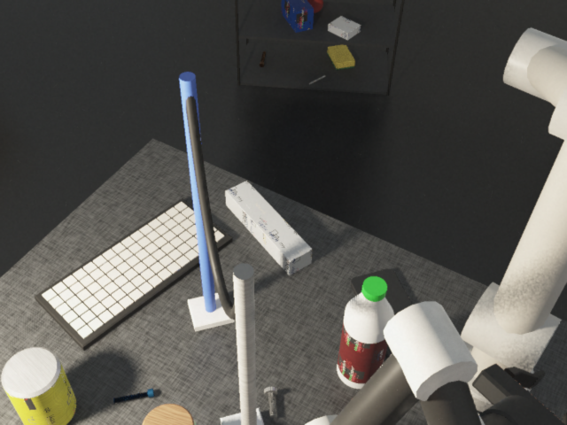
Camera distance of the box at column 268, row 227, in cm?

116.2 cm

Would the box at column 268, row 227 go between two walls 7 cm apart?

yes

